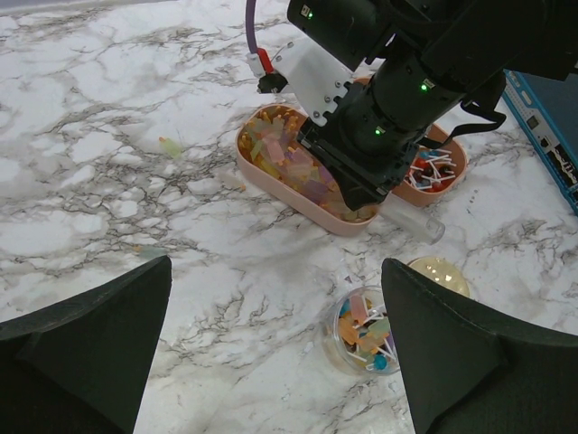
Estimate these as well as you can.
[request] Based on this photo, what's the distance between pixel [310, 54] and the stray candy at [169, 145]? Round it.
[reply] Just about 23 centimeters.
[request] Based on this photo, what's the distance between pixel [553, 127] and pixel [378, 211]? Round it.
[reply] Just about 30 centimeters.
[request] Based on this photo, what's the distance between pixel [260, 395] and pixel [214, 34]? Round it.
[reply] Just about 50 centimeters.
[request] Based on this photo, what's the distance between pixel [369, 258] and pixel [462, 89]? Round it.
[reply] Just about 24 centimeters.
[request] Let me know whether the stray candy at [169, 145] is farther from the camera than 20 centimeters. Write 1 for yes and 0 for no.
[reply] 1
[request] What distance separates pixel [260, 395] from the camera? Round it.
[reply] I'd estimate 35 centimeters.
